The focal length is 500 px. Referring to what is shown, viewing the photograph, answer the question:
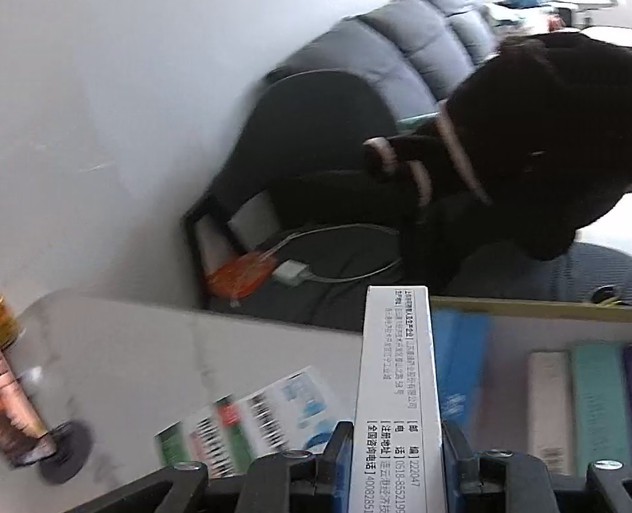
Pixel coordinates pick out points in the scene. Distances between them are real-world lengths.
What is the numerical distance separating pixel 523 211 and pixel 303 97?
54.9cm

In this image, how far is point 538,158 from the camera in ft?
2.57

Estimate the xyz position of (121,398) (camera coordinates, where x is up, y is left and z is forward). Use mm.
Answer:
(-160, 236, 544)

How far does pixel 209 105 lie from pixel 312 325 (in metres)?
0.59

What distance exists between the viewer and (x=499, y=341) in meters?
0.37

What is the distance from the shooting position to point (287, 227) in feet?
4.54

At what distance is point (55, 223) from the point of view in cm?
82.7

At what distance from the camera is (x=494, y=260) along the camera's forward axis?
3.195 ft

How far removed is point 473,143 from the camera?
0.83 metres

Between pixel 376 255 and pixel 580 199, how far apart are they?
18.98 inches

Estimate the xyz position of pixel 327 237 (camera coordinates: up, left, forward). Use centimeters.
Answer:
(4.6, -2.7, 123.5)

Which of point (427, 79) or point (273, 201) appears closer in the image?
point (273, 201)

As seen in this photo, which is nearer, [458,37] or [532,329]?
[532,329]

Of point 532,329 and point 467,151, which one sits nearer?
point 532,329

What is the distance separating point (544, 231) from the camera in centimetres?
83.5

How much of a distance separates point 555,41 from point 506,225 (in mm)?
376

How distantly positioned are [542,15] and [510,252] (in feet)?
7.43

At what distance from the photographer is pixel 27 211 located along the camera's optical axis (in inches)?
30.36

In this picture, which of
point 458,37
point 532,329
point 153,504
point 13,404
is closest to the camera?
point 153,504

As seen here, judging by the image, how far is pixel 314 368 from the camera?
503 millimetres

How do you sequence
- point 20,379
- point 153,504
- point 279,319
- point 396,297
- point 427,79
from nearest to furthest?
1. point 153,504
2. point 396,297
3. point 20,379
4. point 279,319
5. point 427,79

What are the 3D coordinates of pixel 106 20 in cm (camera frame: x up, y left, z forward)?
(47.5, 43.2, 85.7)

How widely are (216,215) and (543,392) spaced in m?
0.95
